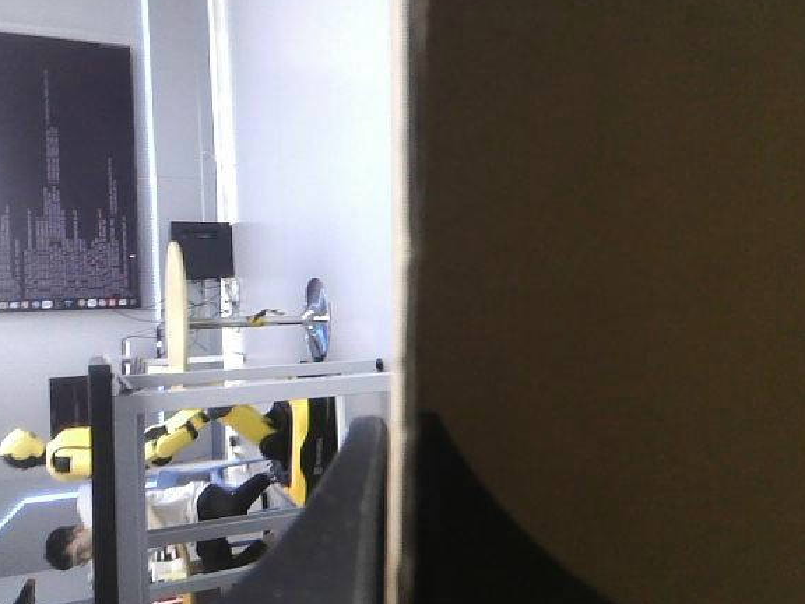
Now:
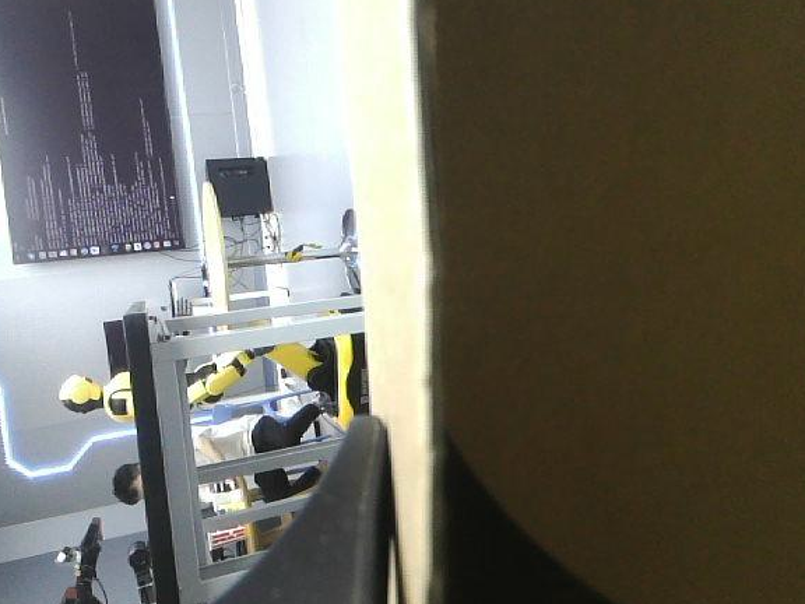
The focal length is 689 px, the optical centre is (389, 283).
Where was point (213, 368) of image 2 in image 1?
[163, 430]
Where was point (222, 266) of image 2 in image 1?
[182, 326]
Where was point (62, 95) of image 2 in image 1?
[30, 149]
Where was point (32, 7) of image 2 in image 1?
[9, 62]
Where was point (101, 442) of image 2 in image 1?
[33, 504]
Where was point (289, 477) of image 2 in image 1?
[233, 550]
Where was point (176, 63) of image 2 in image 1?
[149, 126]
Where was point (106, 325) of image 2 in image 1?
[52, 381]
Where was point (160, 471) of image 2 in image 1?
[111, 528]
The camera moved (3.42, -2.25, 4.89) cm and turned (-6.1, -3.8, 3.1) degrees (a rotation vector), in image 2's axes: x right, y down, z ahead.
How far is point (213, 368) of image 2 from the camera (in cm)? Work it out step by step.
Match in image 1: (163, 430)
Lens distortion: small
Corrected for the turn = (163, 430) rotated by (6.1, 3.8, -3.1) degrees = (222, 363)
Shift in x = 222 - 213 = 9 px, too small to triangulate
Depth ~ 318.9 cm
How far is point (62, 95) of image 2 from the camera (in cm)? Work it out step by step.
Match in image 1: (30, 149)
Lens distortion: small
Corrected for the turn = (30, 149) rotated by (6.1, 3.8, -3.1) degrees = (70, 95)
Shift in x = 70 - 62 = 8 px, too small to triangulate
Depth ~ 526.7 cm
